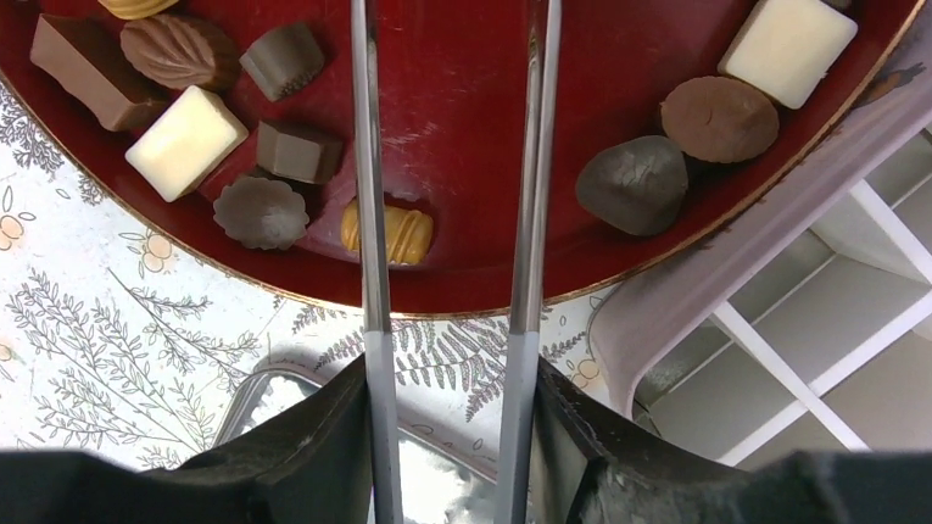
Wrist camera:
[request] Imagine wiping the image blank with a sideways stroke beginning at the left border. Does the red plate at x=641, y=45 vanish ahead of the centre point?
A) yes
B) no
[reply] B
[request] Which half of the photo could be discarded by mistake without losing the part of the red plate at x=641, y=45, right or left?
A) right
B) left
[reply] B
